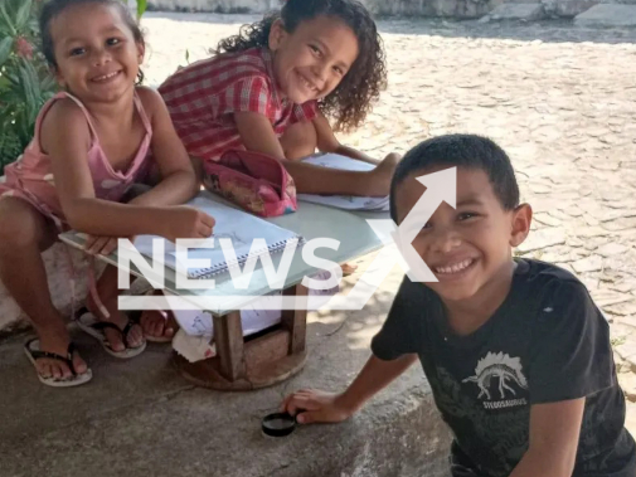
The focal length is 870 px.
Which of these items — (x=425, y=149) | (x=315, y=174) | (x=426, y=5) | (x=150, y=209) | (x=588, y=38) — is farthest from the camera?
(x=426, y=5)

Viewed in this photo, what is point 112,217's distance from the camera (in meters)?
2.07

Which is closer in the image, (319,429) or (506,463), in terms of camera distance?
(506,463)

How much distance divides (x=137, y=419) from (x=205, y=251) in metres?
0.53

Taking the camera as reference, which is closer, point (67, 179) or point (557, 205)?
point (67, 179)

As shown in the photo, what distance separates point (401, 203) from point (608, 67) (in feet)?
18.1

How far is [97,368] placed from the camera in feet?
8.02

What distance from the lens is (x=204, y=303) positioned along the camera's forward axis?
1.78 m

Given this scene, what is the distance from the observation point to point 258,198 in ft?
7.36

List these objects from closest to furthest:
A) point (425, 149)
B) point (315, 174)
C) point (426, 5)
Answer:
point (425, 149)
point (315, 174)
point (426, 5)

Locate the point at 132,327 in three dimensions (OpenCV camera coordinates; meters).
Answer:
(-0.55, 0.26, 2.56)

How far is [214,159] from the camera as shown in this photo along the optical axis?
8.74ft

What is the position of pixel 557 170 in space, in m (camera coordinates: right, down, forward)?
(1.27, -0.36, 4.67)

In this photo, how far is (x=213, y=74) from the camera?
2.68 m

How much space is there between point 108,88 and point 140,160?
24 centimetres

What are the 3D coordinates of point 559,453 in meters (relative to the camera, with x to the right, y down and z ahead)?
(0.43, 0.39, 1.57)

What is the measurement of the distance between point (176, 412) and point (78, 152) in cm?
71

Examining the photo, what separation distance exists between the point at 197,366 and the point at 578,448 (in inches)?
41.7

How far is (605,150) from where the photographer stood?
4.92 m

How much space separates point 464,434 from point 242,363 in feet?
2.27

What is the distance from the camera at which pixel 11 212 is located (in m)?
2.28

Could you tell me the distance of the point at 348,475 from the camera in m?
2.14

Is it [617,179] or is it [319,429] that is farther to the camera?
[617,179]
